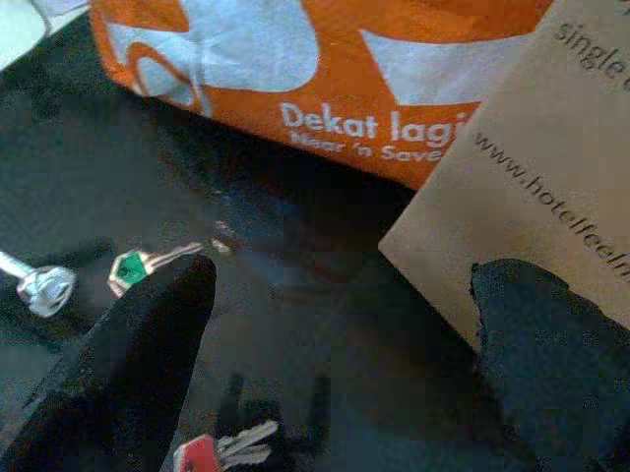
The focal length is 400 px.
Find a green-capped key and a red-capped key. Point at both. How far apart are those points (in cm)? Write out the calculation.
Green-capped key: pixel (131, 266), depth ≈ 23.1 cm
Red-capped key: pixel (200, 455), depth ≈ 19.7 cm
Offset in the image plane ≈ 10.3 cm
Depth offset = 23.1 - 19.7 = 3.4 cm
Straight-line distance = sqrt(offset in the image plane^2 + depth offset^2) = sqrt(10.3^2 + 3.4^2) = 10.8 cm
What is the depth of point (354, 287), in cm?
24.8
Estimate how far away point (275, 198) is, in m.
0.264
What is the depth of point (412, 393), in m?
0.228
